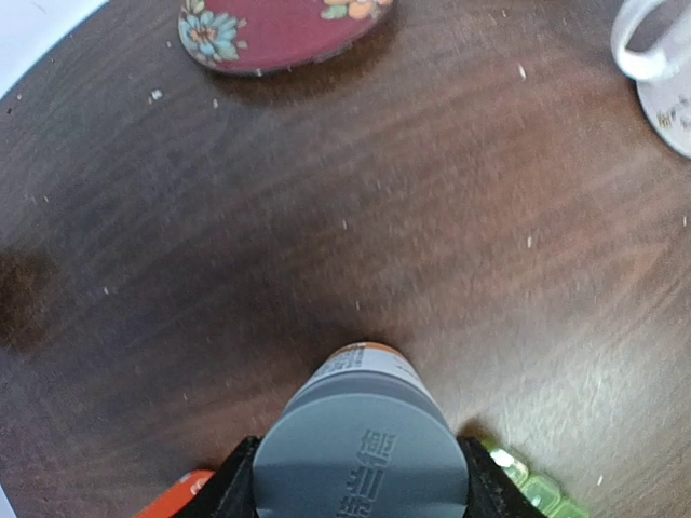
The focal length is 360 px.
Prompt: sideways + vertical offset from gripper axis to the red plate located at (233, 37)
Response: 8.7 cm left and 14.8 cm up

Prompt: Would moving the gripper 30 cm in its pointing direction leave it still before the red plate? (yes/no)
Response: no

